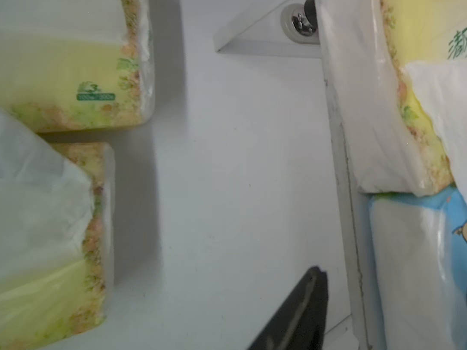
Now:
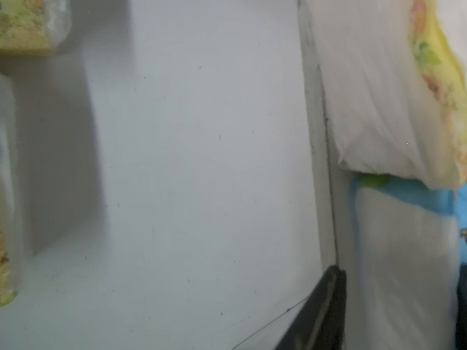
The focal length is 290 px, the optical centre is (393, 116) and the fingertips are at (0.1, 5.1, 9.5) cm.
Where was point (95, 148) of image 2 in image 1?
[156, 199]
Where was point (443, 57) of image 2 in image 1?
[419, 114]
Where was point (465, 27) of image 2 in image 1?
[434, 93]
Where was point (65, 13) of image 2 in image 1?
[151, 97]
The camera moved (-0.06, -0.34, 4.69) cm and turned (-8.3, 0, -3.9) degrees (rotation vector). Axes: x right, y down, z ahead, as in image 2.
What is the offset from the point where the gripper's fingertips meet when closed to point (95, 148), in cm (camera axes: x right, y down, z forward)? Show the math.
Match in image 1: (156, 199)
Lens distortion: small
With the camera's turn undone = (156, 199) rotated by (8.3, 0, 3.9) degrees = (159, 139)
Disparity in x = 159 - 95 = 64 px
Pixels from centre = 159 - 393 = -234 px
Depth = (focal length * move right - pixels from centre * move ahead) / disparity = (290 * (-0.06) - (-234) * 4.69) / 64 = (-17.4 - (-1097.46)) / 64 = 1080.06 / 64 = 16.9 cm
Right of the camera = (x - centre x) * depth / focal length = (95 - 393) * 16.9 / 290 = -17.4 cm
Down from the camera = (y - centre y) * depth / focal length = (148 - 116) * 16.9 / 290 = 1.9 cm
Offset = (right, down, depth) - fingertips = (-17.4, 1.9, 16.9) - (0.1, 5.1, 9.5) = (-17.5, -3.2, 7.4) cm
Between the fingers? no
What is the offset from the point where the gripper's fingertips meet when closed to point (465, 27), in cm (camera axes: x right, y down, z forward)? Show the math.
Match in image 1: (434, 93)
Lens distortion: small
With the camera's turn undone = (434, 93) rotated by (8.3, 0, 3.9) degrees = (438, 53)
Disparity in x = 438 - 465 = -27 px
Pixels from centre = 438 - 393 = 45 px
Depth = (focal length * move right - pixels from centre * move ahead) / disparity = (290 * (-0.06) - 45 * 4.69) / (-27) = (-17.4 - 211.05) / (-27) = -228.45 / (-27) = 8.5 cm
Right of the camera ~ 2.1 cm
Down from the camera ~ -2.4 cm
Offset = (right, down, depth) - fingertips = (2.1, -2.4, 8.5) - (0.1, 5.1, 9.5) = (2.0, -7.5, -1.0) cm
Between the fingers? no
